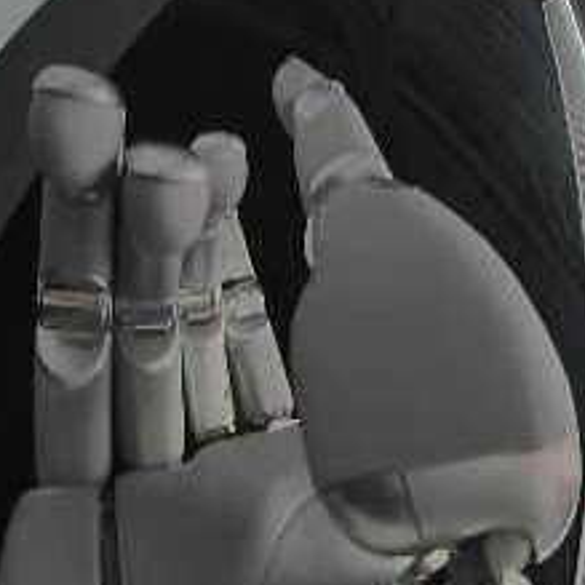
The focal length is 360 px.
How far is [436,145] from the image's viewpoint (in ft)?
3.210

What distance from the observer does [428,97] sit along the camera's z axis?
101.6 centimetres

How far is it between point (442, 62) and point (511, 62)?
2.048 ft

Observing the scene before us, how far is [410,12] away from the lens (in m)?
1.097

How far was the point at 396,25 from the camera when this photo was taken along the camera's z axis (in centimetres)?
104.0

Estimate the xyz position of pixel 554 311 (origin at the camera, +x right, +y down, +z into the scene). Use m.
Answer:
(0.917, 0.085, 1.070)

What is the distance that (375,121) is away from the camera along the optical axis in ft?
2.925

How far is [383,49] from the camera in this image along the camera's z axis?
3.222 feet

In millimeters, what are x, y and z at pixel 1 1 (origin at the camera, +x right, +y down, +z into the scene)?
(-136, -100, 108)

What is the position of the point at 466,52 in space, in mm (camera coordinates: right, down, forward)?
(708, -754, 1196)

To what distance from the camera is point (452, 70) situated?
111.6cm

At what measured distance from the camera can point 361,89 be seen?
0.898 metres

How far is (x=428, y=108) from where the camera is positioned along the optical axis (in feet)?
3.296
